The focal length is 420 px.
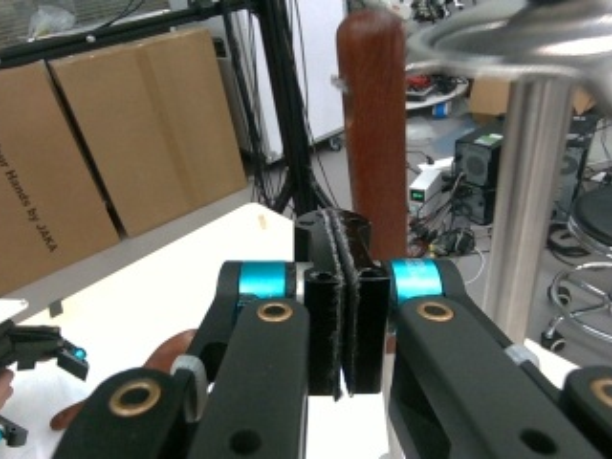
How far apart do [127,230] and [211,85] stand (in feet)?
2.880

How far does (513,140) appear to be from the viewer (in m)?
0.146

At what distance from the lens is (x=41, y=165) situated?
5.897 feet

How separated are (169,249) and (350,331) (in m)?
0.769

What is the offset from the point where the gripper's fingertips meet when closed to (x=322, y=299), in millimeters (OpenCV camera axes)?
(0, 7, -31)

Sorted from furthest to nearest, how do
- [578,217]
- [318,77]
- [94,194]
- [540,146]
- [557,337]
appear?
1. [318,77]
2. [94,194]
3. [557,337]
4. [578,217]
5. [540,146]

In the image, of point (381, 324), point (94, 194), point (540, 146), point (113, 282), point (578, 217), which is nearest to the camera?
point (381, 324)

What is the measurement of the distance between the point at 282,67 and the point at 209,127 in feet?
2.814

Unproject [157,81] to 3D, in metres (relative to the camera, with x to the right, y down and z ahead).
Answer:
(-0.718, -0.717, 1.969)

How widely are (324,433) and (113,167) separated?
6.206 ft

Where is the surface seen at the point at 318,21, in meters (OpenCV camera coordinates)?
(0.069, -1.211, 2.420)

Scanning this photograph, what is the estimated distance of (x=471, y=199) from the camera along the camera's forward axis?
180.2 centimetres

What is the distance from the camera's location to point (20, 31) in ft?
7.282

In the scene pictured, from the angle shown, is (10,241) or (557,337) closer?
(557,337)

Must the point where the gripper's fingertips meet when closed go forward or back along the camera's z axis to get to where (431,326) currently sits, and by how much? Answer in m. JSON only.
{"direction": "back", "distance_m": 0.045}

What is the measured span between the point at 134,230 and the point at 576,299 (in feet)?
6.394

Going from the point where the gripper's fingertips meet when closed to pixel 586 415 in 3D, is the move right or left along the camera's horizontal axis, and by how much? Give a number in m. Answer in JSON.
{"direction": "right", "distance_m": 0.032}

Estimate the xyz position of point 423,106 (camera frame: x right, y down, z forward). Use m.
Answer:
(0.796, -0.841, 2.867)

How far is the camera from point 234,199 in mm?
2394

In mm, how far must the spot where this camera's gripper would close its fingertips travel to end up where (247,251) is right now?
652

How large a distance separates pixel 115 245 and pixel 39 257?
349mm

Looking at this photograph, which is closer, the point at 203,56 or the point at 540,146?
the point at 540,146

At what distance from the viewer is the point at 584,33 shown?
10.8 centimetres

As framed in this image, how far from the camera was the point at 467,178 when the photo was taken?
177.1cm

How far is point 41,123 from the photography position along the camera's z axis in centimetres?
174.5

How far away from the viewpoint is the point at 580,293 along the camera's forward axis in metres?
1.372

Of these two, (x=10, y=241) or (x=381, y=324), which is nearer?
(x=381, y=324)
